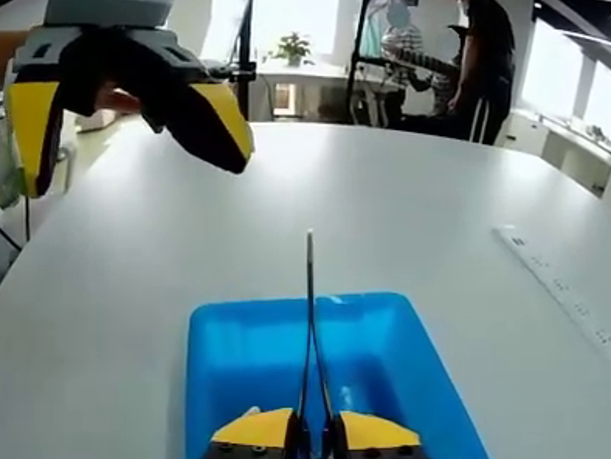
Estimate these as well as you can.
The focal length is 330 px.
nearer of the spot at pixel (565, 166) and the spot at pixel (514, 379) - The spot at pixel (514, 379).
the spot at pixel (551, 264) depth - 32.2 cm.
the spot at pixel (551, 264) to the spot at pixel (134, 407) straight line - 44.7 cm.
the spot at pixel (369, 45) depth value - 163.8 cm.
the spot at pixel (565, 166) to the spot at pixel (338, 132) straight line - 286.1 cm.
nearest pick (the spot at pixel (134, 407), the spot at pixel (338, 132)) - The spot at pixel (134, 407).
measured depth of the spot at pixel (545, 453) - 13.1 cm.
